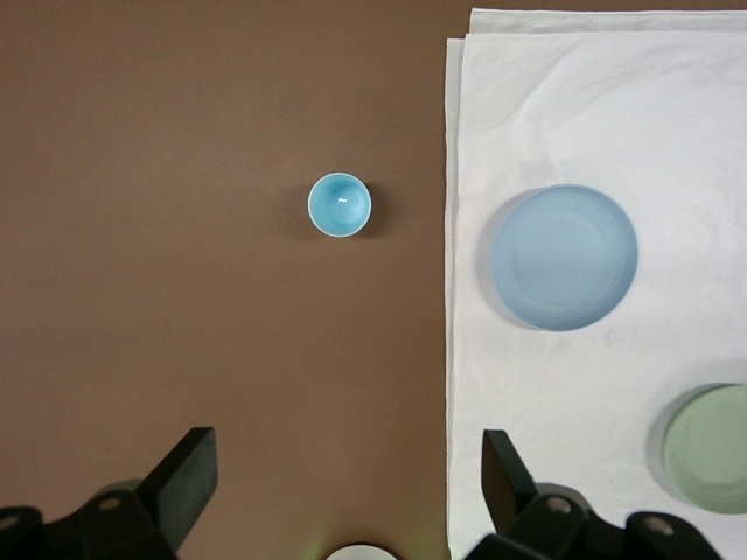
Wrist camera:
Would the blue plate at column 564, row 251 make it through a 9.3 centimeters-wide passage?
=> No
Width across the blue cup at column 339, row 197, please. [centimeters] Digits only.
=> 7.8
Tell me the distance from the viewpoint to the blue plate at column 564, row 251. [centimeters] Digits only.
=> 61.7
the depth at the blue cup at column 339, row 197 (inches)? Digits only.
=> 23.4
